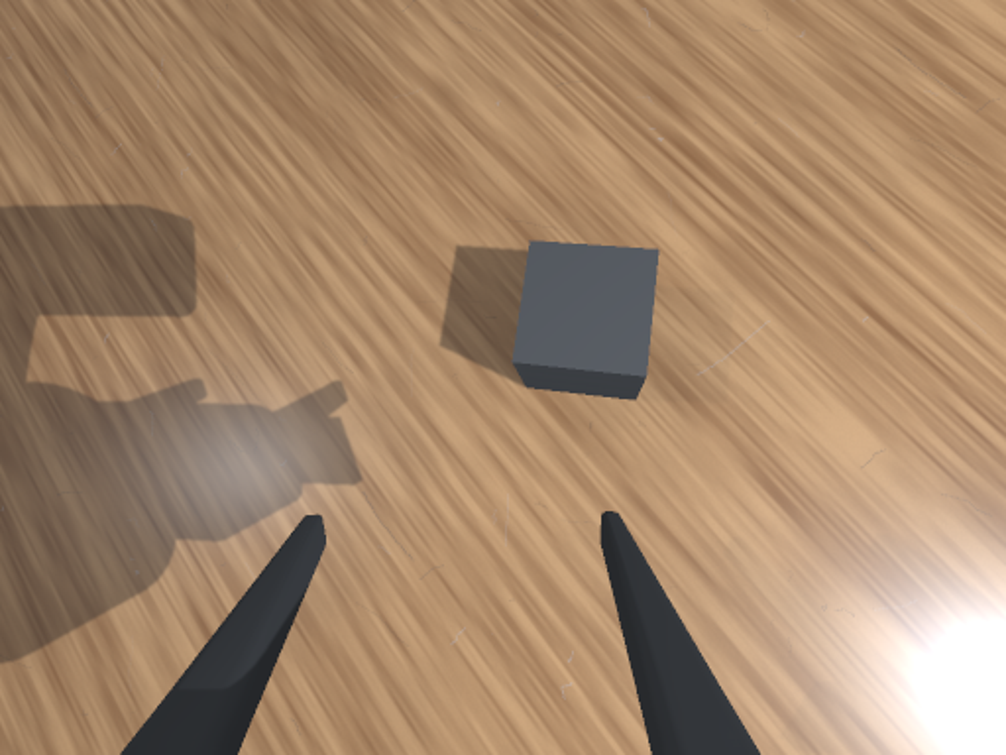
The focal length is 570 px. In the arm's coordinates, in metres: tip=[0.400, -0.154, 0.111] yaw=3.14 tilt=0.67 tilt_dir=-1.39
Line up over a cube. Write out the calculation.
Cube: at (586, 319)
Going straight down, the gripper lands at: (531, 513)
Error right in the image ≈ 0.023 m
Error up in the image ≈ 0.058 m
Image right, in the arm's axes = (cos(yaw), sin(yaw)) = (cos(3.14), sin(3.14)) = (-1.000, 0.002)
Image up, in the arm's axes = (-sin(yaw), cos(yaw)) = (-0.002, -1.000)
Move = error right × image right + error up × image up = 0.023 × (-1.000, 0.002) + 0.058 × (-0.002, -1.000) = (-0.023, -0.058) m
Goal = tip + move = (0.400, -0.154) + (-0.023, -0.058) = (0.377, -0.212) m
Distance to move = √((-0.023)² + (-0.058)²) = 0.062 m
Lined up to begin with (within 0.02 m)? 0.062 ≥ 0.02, so no
